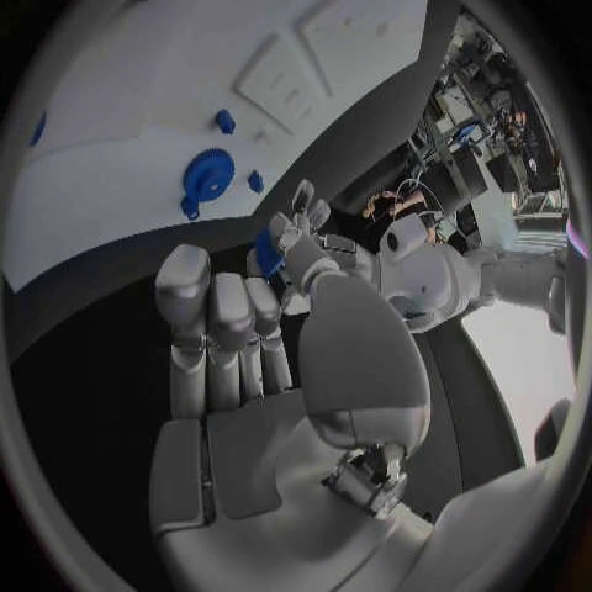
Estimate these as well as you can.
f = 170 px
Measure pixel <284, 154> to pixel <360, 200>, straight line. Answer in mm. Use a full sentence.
Measured point to point, pixel <284, 154> and pixel <360, 200> are 1304 mm apart.
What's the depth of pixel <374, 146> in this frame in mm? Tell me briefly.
From the lens, pixel <374, 146> is about 357 mm away.
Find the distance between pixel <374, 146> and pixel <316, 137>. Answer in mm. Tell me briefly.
The distance from pixel <374, 146> to pixel <316, 137> is 268 mm.
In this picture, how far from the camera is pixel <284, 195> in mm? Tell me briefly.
Pixel <284, 195> has a depth from the camera of 355 mm.
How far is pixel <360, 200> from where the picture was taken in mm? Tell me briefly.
The depth at pixel <360, 200> is 1272 mm.
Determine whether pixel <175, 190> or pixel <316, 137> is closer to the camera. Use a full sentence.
Comparing pixel <175, 190> and pixel <316, 137>, the smaller distance from the camera belongs to pixel <175, 190>.
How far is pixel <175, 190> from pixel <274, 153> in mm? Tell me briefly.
Pixel <175, 190> and pixel <274, 153> are 137 mm apart.
